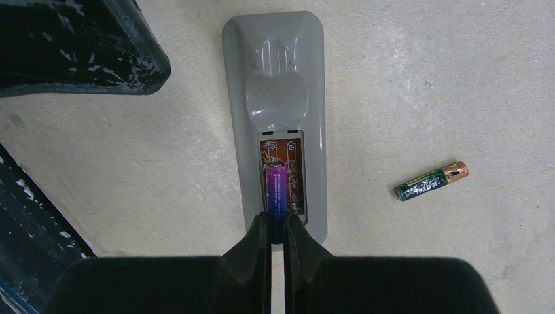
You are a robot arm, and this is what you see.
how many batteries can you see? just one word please two
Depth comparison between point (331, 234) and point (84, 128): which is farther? point (331, 234)
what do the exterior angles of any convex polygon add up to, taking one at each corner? they always add up to 360 degrees.
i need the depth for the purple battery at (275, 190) 136mm
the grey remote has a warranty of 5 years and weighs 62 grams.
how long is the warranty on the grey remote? 5 years
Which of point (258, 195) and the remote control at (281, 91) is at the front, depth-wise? the remote control at (281, 91)
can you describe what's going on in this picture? a grey remote lies face down on a pale surface with its battery compartment open, and a dark gripper is working at a purple battery in it. a green and copper-coloured battery lies loose off to the right. there are worn black objects with pale marks along the left side.
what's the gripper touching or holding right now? the purple battery
